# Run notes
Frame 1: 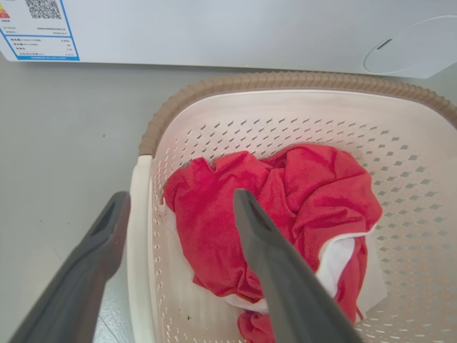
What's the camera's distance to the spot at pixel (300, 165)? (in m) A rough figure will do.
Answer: Approximately 0.25 meters.
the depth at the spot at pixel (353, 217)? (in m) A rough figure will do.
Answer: 0.23 meters from the camera.
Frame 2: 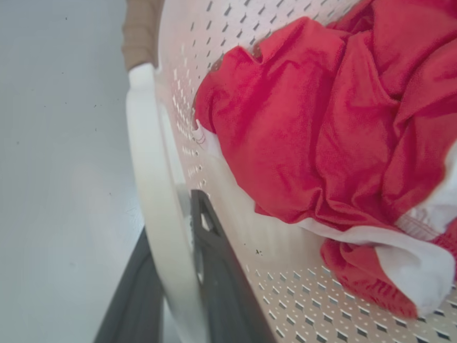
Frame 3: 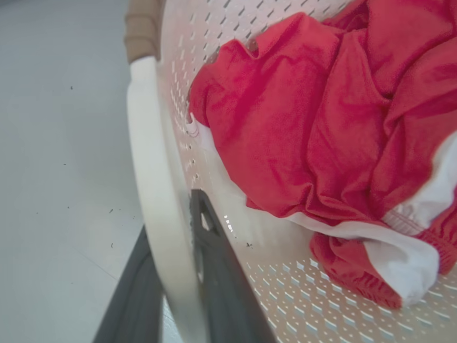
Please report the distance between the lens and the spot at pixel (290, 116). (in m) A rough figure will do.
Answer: It's about 0.20 meters away.
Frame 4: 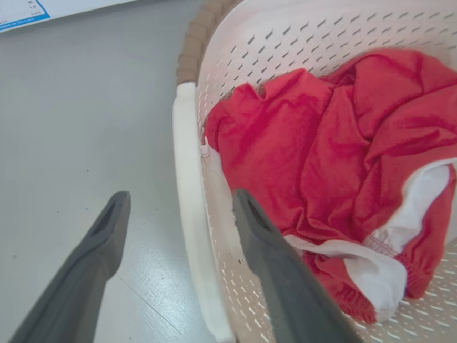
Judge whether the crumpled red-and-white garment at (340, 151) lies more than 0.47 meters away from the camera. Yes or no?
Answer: No.
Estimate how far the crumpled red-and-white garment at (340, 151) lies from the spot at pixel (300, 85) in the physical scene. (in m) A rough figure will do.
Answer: My estimate is 0.06 meters.
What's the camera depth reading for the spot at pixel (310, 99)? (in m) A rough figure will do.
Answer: I'd estimate 0.22 meters.
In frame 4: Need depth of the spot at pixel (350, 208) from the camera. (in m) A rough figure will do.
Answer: 0.22 meters or so.
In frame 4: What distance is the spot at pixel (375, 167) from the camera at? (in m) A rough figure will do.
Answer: Depth: 0.21 meters.
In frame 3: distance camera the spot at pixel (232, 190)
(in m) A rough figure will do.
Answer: Its depth is about 0.21 meters.
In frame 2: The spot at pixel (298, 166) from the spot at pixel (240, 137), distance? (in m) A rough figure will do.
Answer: ~0.05 meters
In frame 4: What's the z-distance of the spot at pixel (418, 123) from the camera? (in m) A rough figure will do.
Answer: Approximately 0.20 meters.
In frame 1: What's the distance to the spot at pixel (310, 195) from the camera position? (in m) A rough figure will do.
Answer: Somewhere near 0.24 meters.
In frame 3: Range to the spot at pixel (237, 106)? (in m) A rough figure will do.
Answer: 0.20 meters from the camera.
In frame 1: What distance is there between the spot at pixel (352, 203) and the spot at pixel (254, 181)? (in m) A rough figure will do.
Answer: ~0.08 meters
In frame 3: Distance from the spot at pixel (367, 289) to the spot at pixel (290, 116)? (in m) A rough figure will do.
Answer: I get 0.13 meters.
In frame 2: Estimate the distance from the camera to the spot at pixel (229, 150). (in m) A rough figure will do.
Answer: That's 0.21 meters.
